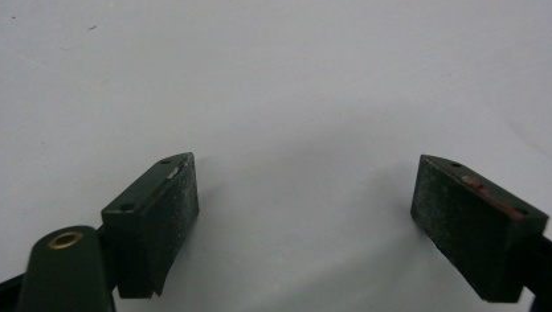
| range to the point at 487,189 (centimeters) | 7 |
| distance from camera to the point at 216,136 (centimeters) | 12 |
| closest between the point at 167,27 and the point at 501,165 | point at 501,165 |
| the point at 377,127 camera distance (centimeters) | 12 |
